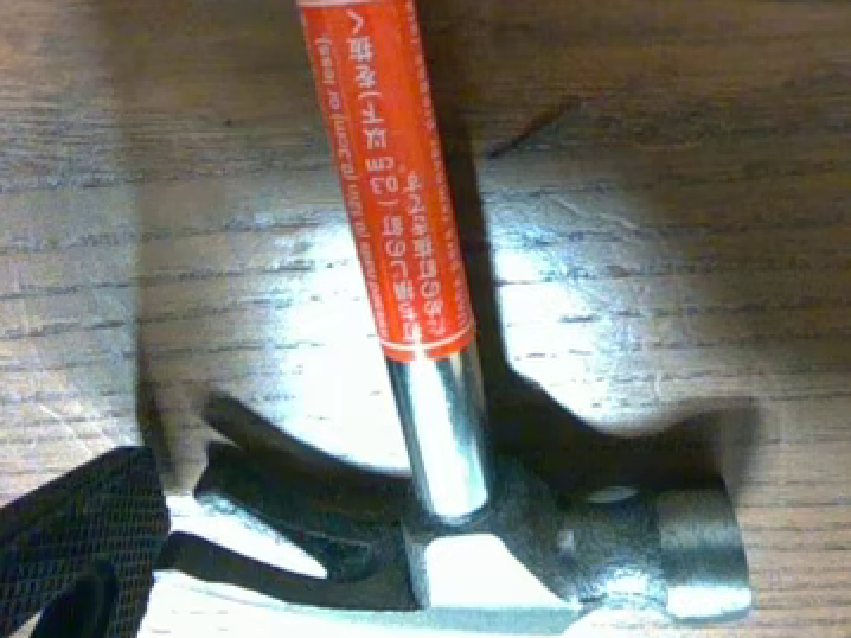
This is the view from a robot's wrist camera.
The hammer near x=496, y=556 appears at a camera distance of 8 centimetres.
